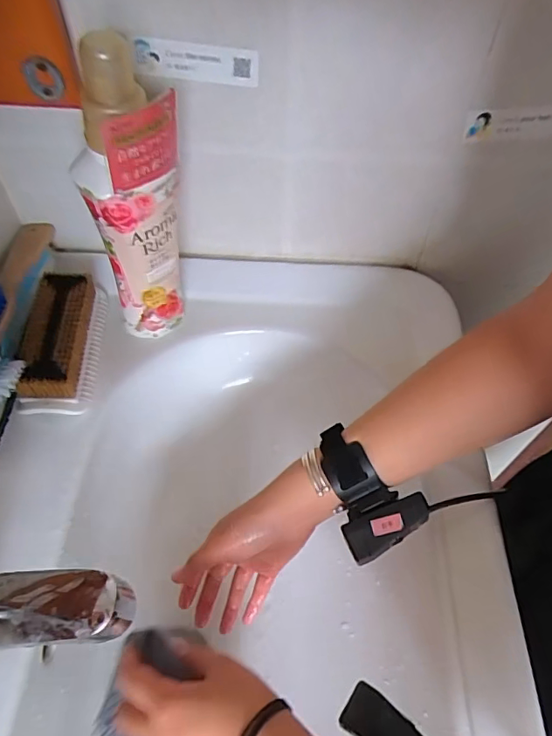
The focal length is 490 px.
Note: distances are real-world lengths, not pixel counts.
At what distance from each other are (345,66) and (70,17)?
0.705 ft

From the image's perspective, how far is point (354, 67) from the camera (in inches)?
16.32

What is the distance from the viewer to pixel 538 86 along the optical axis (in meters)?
0.417

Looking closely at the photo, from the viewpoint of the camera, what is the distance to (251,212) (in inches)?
20.56

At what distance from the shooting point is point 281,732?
0.268 m

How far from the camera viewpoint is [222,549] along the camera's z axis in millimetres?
383

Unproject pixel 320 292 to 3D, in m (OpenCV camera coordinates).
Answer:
(0.050, -0.083, 0.562)

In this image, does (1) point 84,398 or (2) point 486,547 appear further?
(1) point 84,398

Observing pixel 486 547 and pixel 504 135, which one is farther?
pixel 504 135

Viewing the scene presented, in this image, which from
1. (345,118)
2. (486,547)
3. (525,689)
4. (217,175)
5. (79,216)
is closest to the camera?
(525,689)

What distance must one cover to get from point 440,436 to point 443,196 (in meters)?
0.261

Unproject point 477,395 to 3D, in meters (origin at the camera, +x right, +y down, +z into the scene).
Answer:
(0.142, 0.021, 0.348)

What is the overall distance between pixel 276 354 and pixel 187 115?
23.5 centimetres

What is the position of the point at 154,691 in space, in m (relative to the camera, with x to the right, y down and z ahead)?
(-0.078, 0.208, 0.300)

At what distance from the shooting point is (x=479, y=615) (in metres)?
0.368

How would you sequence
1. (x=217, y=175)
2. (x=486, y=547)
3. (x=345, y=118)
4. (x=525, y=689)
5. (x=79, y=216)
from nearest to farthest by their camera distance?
(x=525, y=689) < (x=486, y=547) < (x=345, y=118) < (x=217, y=175) < (x=79, y=216)

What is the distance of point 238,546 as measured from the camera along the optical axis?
0.382 meters

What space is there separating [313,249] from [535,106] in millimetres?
230

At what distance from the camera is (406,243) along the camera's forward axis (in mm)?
544

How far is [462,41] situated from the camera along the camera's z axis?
39.3 centimetres

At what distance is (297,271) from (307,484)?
27.4cm

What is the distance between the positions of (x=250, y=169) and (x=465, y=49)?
197mm

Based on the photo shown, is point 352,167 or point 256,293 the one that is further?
point 256,293
